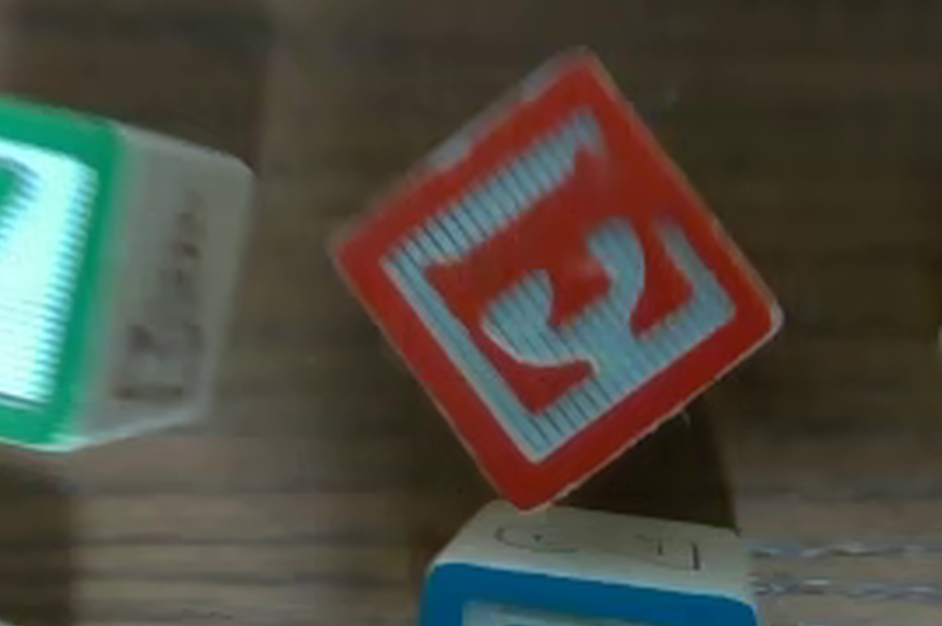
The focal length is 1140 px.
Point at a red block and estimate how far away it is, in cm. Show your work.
Position in the image: (555, 285)
Edge pixels: (449, 144), (659, 424)
Apparent size = sqrt((659 - 449)^2 + (424 - 144)^2) = 350 px
Real size ≈ 3.0 cm
Depth = focal length * real size / apparent size = 1140 * 3.0 / 350 = 9.8 cm
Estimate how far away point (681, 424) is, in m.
0.129
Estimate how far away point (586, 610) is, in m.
0.099
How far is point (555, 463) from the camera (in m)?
0.099
